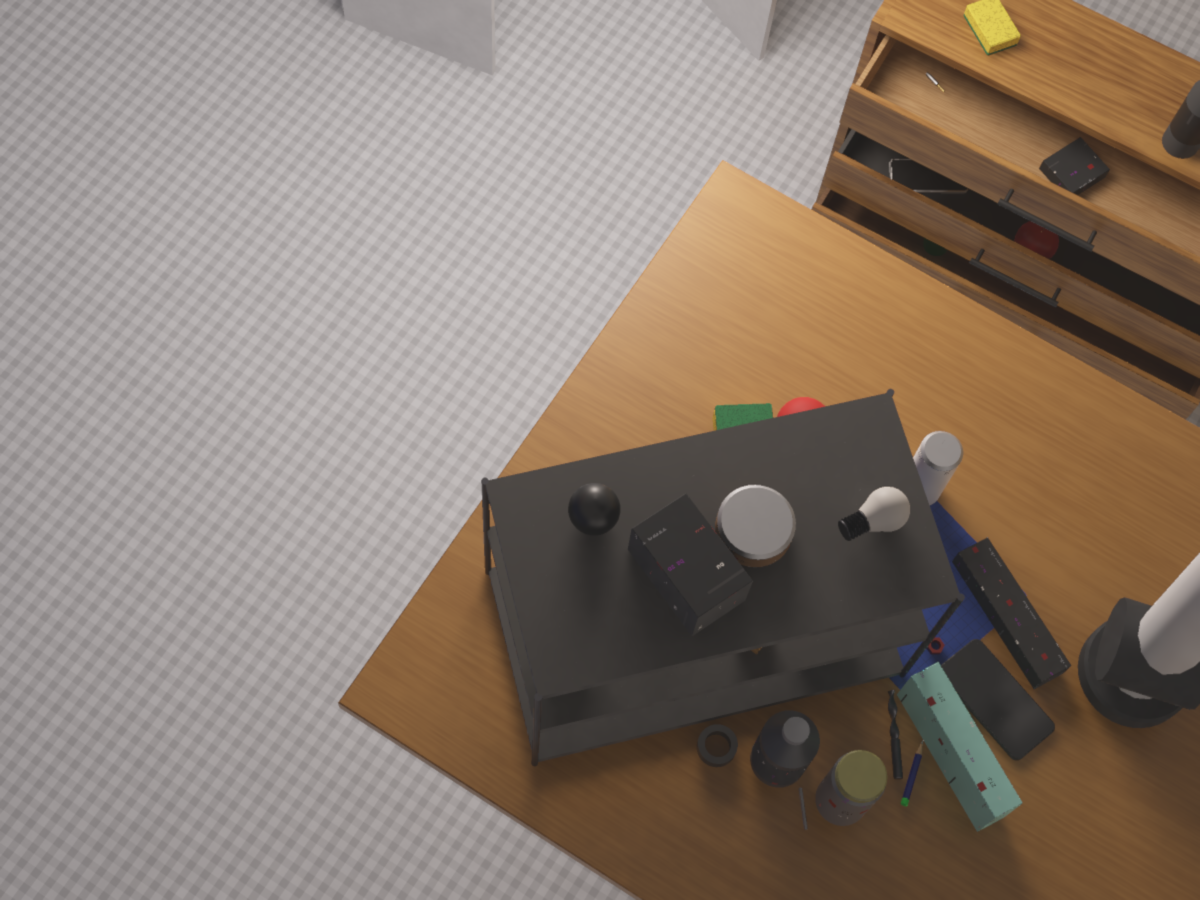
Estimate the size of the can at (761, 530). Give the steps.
Actual size ≈ 8.7 cm
Opposite edges: (733, 492), (781, 556)
Apparent size = √((781 - 733)² + (556 - 492)²) = 80 px
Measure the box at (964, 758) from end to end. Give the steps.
Actual size ≈ 19.2 cm
Opposite edges: (915, 675), (1000, 818)
Apparent size = √((1000 - 915)² + (818 - 675)²) = 166 px
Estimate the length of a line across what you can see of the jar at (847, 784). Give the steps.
Actual size ≈ 6.0 cm
Opposite edges: (830, 771), (872, 805)
Apparent size = √((872 - 830)² + (805 - 771)²) = 54 px
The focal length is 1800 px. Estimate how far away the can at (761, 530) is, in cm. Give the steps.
Depth = focal length · actual size / apparent size = 1800 · 8.7 / 80 = 195.7 cm
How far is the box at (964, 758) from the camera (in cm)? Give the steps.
Depth = focal length · actual size / apparent size = 1800 · 19.2 / 166 = 208.2 cm
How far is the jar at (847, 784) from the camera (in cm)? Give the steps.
Depth = focal length · actual size / apparent size = 1800 · 6.0 / 54 = 200.0 cm
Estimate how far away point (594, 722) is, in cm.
219.2
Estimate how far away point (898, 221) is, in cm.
323.9
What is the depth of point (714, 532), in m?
1.897
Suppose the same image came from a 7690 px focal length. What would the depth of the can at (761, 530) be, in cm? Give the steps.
Depth = focal length · actual size / apparent size = 7690 · 8.7 / 80 = 836.3 cm
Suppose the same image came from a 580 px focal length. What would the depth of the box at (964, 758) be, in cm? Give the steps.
Depth = focal length · actual size / apparent size = 580 · 19.2 / 166 = 67.1 cm
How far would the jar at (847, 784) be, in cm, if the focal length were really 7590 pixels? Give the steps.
Depth = focal length · actual size / apparent size = 7590 · 6.0 / 54 = 843.3 cm
